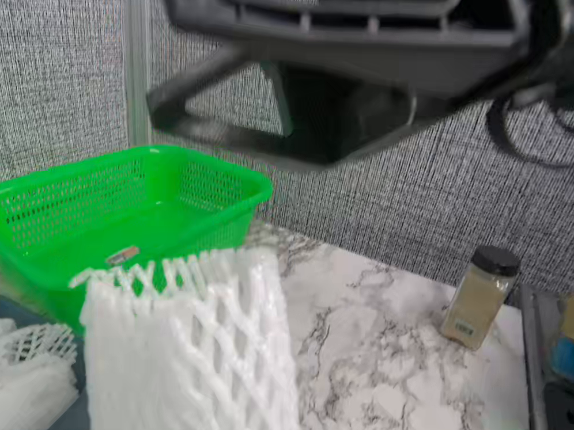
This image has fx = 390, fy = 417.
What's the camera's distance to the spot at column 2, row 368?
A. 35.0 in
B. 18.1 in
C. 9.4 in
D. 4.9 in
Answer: C
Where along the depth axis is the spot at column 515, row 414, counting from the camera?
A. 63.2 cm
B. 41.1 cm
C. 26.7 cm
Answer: B
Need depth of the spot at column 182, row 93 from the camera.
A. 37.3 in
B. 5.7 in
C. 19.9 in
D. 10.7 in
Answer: B
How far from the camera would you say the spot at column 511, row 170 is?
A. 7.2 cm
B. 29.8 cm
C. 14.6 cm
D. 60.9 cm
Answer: D
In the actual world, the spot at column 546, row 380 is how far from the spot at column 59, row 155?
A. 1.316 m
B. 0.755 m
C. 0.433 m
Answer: B
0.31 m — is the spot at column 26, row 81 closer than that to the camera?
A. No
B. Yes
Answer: A
